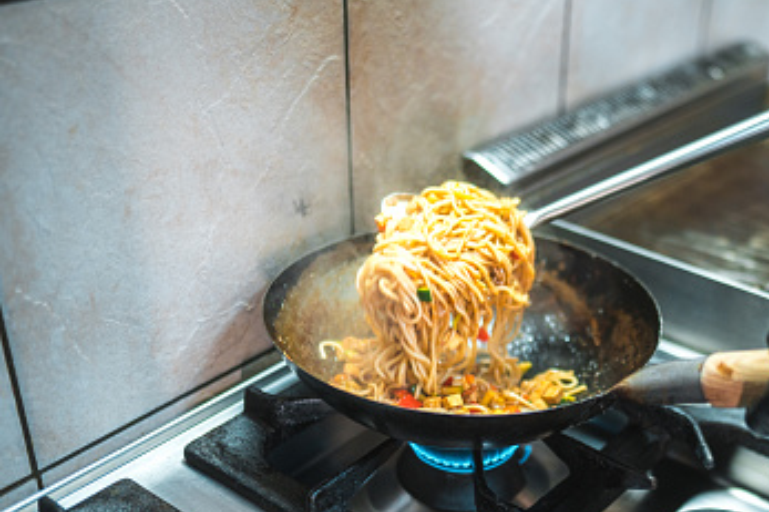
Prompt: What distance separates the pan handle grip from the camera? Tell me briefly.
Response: Looks like 110 cm.

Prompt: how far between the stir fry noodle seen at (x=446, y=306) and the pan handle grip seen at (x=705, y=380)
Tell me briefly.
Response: Close to 23 cm.

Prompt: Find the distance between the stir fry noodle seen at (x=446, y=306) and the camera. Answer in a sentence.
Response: The depth is 122 cm.

